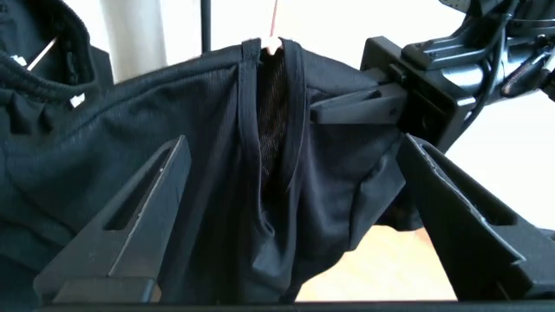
Which has the larger depth value, the spot at pixel (316, 40) or the spot at pixel (436, 269)?
the spot at pixel (436, 269)
Check whether the spot at pixel (419, 248) lies at a greater depth than the spot at pixel (512, 136). Answer yes or no.
yes
Looking at this photo, what's the depth of the spot at pixel (374, 276)?
approximately 1.28 meters
What's the distance from my viewpoint to the spot at pixel (390, 243)?
approximately 1.44 meters
distance camera the spot at pixel (293, 14)
approximately 0.88 meters
Say how far the spot at pixel (436, 269) is from the spot at pixel (374, 276).
approximately 0.34 meters
Give an estimate of the distance between the spot at pixel (419, 248) and the spot at pixel (316, 40).
approximately 1.15 meters
